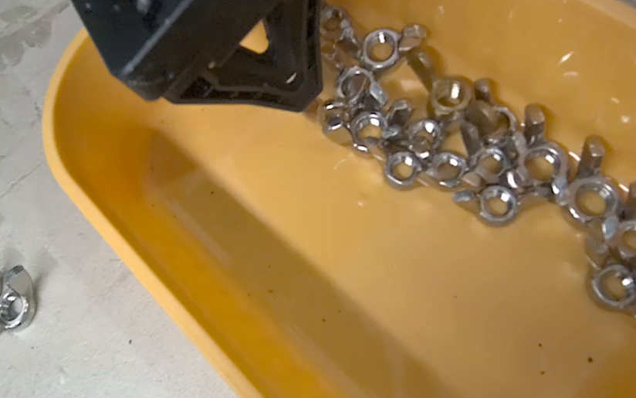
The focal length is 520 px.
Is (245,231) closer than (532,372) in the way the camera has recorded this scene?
No

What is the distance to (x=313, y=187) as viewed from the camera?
0.250 m

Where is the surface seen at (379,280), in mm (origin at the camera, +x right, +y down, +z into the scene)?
(25, 33, 231)

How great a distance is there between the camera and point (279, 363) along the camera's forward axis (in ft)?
0.694

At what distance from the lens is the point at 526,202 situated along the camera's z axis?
229 millimetres

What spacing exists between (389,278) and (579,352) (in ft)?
0.243

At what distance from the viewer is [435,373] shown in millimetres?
216

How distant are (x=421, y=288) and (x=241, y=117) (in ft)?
0.386

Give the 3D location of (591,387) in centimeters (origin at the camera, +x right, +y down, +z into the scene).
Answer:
(9.9, 6.5, 20.6)

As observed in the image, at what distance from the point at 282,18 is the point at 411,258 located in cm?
11.3

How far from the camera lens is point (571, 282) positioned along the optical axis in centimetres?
22.0

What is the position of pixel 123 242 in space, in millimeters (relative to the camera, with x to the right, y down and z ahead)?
(-71, 15, 181)

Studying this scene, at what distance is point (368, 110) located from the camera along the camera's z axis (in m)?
0.249

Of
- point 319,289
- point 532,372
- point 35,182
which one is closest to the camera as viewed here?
point 532,372

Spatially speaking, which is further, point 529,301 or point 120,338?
point 120,338

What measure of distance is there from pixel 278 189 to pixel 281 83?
72 mm

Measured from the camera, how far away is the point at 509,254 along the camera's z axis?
0.746ft

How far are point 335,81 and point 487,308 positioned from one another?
4.65 inches

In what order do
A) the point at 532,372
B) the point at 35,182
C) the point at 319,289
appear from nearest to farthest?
the point at 532,372 → the point at 319,289 → the point at 35,182

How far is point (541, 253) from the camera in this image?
0.740 ft

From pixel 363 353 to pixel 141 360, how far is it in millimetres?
103

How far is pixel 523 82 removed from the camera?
0.228 meters
